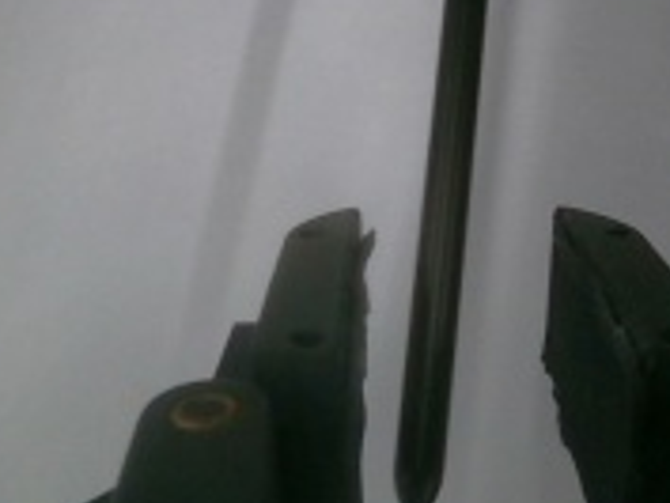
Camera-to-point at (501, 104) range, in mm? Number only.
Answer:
158
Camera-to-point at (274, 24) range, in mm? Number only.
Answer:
160
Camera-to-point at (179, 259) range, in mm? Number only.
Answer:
153
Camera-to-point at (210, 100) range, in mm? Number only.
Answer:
157
